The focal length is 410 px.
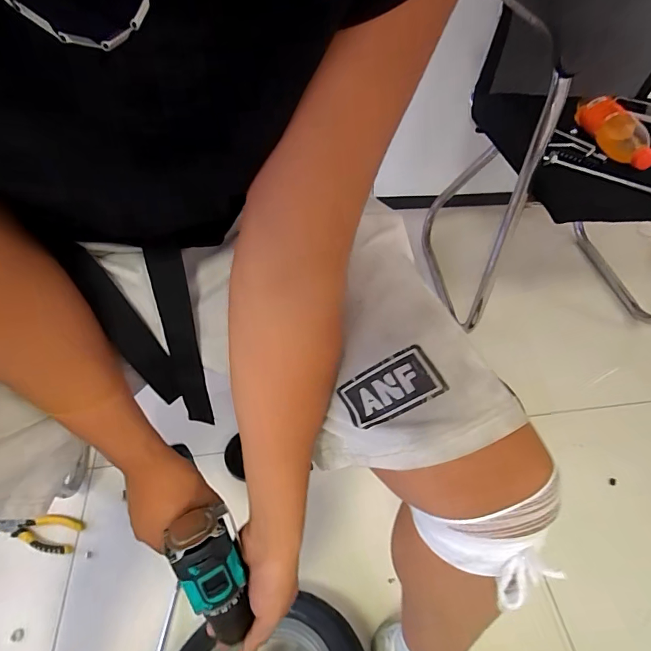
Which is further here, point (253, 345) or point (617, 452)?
point (617, 452)

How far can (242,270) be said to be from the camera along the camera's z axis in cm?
29.5

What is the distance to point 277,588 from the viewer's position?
1.278 ft

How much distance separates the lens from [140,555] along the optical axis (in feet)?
2.32

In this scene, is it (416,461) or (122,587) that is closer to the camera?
(416,461)

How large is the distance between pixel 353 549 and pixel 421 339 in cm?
58.1

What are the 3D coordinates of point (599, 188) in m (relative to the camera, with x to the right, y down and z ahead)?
(0.449, -0.224, 0.667)

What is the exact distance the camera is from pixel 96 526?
0.74m

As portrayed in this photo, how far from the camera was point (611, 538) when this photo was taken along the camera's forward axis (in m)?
1.23

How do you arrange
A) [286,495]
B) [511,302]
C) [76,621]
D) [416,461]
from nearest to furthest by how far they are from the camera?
[416,461] → [286,495] → [76,621] → [511,302]

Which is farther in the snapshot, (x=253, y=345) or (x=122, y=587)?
(x=122, y=587)

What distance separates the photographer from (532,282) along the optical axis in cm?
133.6

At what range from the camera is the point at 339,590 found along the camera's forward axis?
718mm

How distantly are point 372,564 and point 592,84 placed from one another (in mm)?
1202

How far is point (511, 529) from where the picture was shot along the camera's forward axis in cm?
29.6

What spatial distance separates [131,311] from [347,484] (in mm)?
581

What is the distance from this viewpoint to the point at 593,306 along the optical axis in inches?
47.67

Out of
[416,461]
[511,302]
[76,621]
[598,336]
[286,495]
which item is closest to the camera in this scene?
[416,461]

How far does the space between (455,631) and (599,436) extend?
1.09 meters

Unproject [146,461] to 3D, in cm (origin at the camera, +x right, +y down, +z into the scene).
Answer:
(-17.1, 13.0, 40.2)

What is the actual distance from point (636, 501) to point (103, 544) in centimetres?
138.0

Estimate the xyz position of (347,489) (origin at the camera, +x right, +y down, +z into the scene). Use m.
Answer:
(0.045, 0.320, 0.806)

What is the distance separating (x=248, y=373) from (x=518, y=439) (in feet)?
0.73
